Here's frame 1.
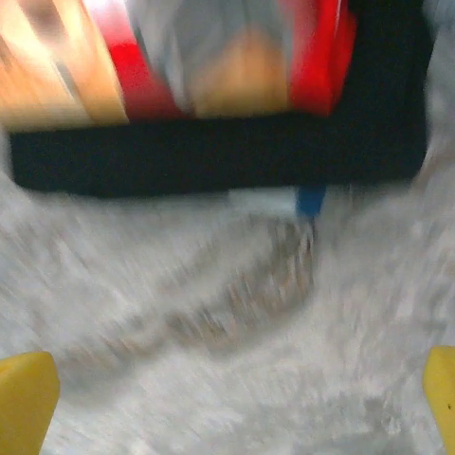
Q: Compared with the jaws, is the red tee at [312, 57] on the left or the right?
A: right
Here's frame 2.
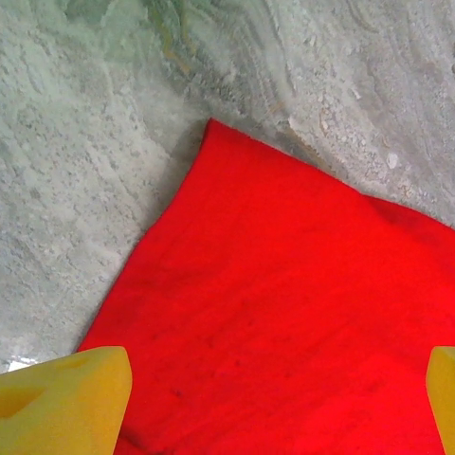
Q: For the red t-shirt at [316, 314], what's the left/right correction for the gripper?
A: right by 2.5 cm
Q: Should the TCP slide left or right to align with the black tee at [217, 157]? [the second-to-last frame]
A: left
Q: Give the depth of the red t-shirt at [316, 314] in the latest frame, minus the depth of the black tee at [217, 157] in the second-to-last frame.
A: 4.6 cm
